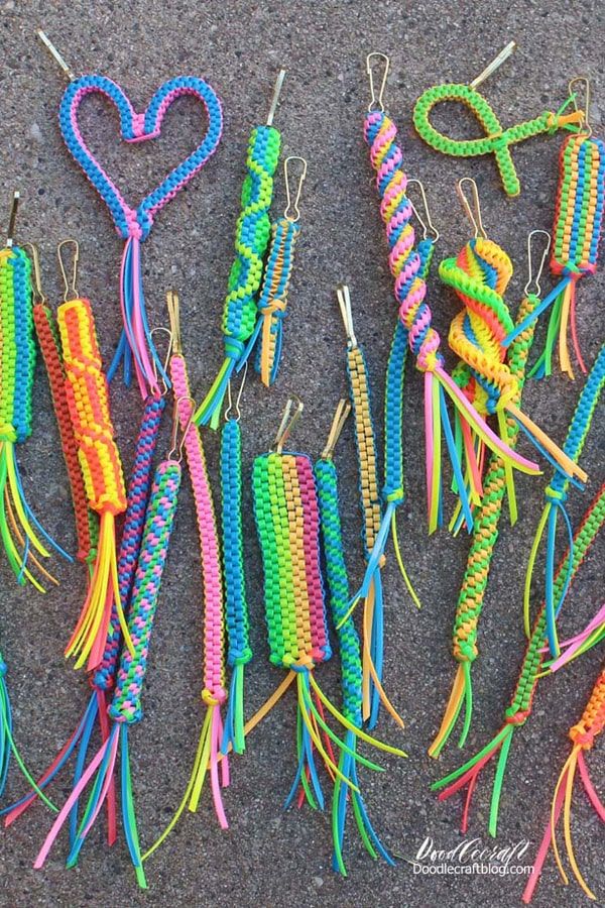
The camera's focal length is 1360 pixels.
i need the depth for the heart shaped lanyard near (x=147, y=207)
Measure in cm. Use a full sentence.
The heart shaped lanyard near (x=147, y=207) appears at a camera distance of 63.3 cm.

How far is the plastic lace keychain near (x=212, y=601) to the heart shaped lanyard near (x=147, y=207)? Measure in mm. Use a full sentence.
The straight-line distance between the plastic lace keychain near (x=212, y=601) and the heart shaped lanyard near (x=147, y=207) is 185 mm.

